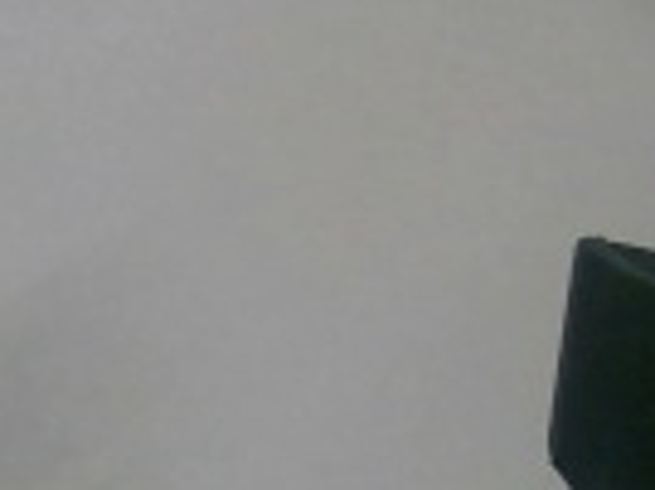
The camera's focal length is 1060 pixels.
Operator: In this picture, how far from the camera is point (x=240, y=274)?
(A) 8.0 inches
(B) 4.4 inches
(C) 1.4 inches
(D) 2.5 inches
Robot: (A) 8.0 inches
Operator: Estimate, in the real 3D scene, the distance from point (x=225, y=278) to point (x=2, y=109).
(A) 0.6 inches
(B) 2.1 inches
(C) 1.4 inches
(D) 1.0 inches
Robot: (B) 2.1 inches
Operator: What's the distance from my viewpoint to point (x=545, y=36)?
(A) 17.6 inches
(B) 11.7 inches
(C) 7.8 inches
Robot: (B) 11.7 inches
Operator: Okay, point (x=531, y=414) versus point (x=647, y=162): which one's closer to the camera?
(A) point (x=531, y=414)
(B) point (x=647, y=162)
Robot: (A) point (x=531, y=414)
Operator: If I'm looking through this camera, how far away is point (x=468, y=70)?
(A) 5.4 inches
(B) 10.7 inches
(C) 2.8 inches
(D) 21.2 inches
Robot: (B) 10.7 inches
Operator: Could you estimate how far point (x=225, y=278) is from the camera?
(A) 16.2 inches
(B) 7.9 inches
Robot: (B) 7.9 inches
